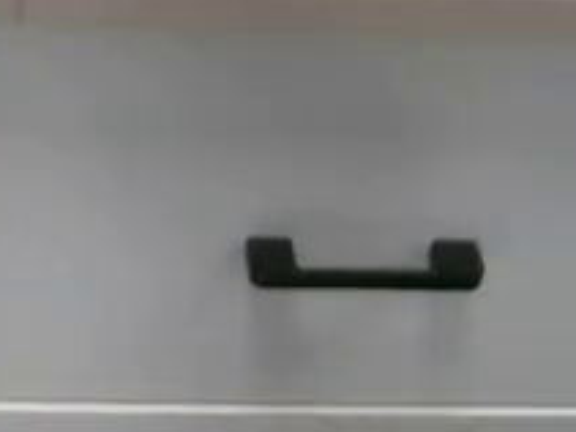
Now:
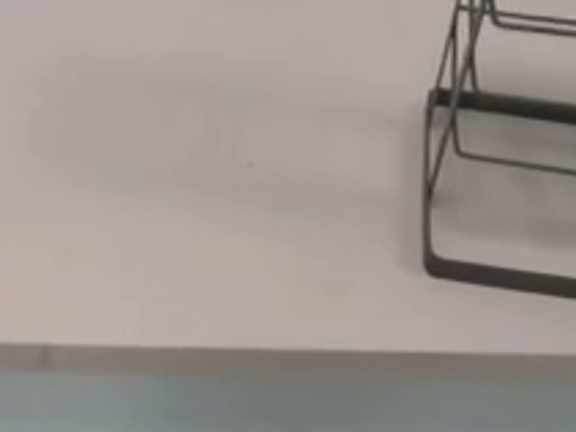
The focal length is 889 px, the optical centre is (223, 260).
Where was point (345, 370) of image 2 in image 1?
[396, 12]
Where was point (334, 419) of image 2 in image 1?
[377, 118]
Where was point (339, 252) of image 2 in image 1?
out of view
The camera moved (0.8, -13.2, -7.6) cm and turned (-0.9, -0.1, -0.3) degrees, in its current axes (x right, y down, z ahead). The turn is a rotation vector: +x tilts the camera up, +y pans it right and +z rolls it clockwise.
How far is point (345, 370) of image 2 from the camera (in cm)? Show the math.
Same point in image 1: (396, 12)
Lens distortion: small
Without the rotation = (396, 12) rotated by (0.9, 0.1, 0.3) degrees = (400, -2)
Shift in y = -2 - 370 = -372 px
Pixels from centre = -2 - 260 = -262 px
Depth = (focal length × move down - pixels from centre × move ahead) / shift = (889 × (-13.2) - (-262) × (-7.6)) / (-372) = (-11734.8 - 1991.2) / (-372) = -13726 / (-372) = 36.9 cm
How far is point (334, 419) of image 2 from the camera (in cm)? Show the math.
Same point in image 1: (377, 118)
Lens distortion: small
Without the rotation = (377, 118) rotated by (0.9, 0.1, 0.3) degrees = (380, 104)
Shift in y = 104 - 419 = -315 px
Pixels from centre = 104 - 260 = -156 px
Depth = (focal length × move down - pixels from centre × move ahead) / shift = (889 × (-13.2) - (-156) × (-7.6)) / (-315) = (-11734.8 - 1185.6) / (-315) = -12920.4 / (-315) = 41.0 cm
